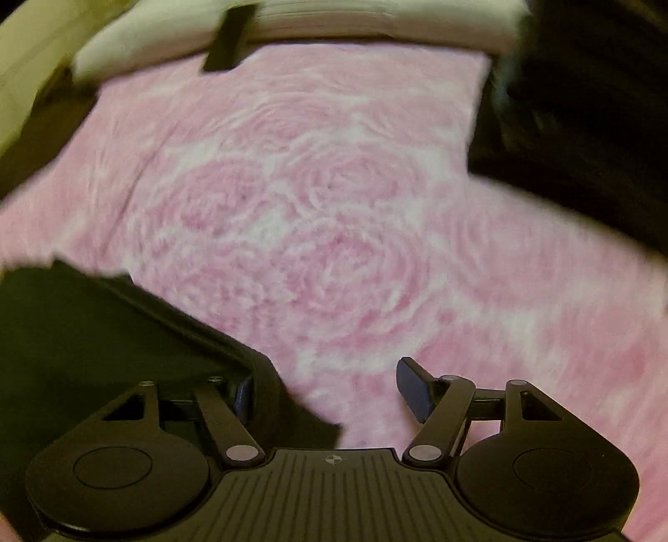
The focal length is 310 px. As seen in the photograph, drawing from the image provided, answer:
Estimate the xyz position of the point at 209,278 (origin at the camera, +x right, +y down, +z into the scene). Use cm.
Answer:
(-9.4, -1.1, 23.3)

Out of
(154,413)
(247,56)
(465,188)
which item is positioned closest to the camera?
(154,413)

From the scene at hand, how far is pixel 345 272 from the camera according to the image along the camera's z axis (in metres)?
0.227

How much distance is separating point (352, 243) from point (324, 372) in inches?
3.95

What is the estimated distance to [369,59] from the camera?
380mm

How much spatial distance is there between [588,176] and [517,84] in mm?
104

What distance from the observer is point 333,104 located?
0.324 m

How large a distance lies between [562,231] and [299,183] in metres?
0.251

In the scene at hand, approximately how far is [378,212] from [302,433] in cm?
17.7

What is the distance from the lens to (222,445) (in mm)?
60

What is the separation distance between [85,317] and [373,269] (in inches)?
9.16

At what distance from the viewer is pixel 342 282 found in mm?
224

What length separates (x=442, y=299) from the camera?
21.3 centimetres

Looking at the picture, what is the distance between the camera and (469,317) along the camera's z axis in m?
0.205

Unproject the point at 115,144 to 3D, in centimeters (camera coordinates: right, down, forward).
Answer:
(-30.9, -21.4, 33.5)

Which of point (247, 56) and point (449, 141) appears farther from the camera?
point (247, 56)

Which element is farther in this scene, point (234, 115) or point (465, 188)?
point (234, 115)

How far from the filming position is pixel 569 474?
0.042 m

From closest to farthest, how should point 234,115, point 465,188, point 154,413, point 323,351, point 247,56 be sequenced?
point 154,413, point 323,351, point 465,188, point 234,115, point 247,56

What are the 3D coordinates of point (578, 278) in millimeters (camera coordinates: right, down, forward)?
(213, -12, 208)

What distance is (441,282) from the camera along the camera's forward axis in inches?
8.60

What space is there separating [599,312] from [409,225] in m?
0.186

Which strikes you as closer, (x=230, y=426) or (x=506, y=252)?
(x=230, y=426)
